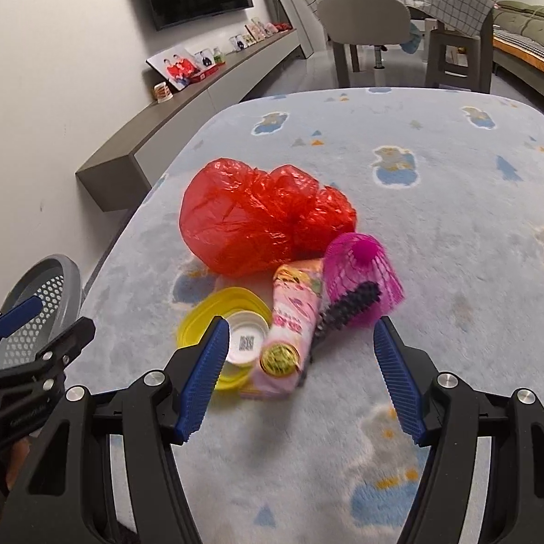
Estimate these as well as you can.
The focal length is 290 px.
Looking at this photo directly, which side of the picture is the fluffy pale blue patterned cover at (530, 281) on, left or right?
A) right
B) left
A
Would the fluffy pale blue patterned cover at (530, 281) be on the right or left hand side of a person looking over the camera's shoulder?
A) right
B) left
A
